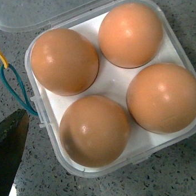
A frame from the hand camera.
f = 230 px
Quick check: width of the smooth orange-brown egg @ (94,130)?
about 40 millimetres
Tell me the distance between the camera and the smooth orange-brown egg @ (94,130).
about 118 millimetres
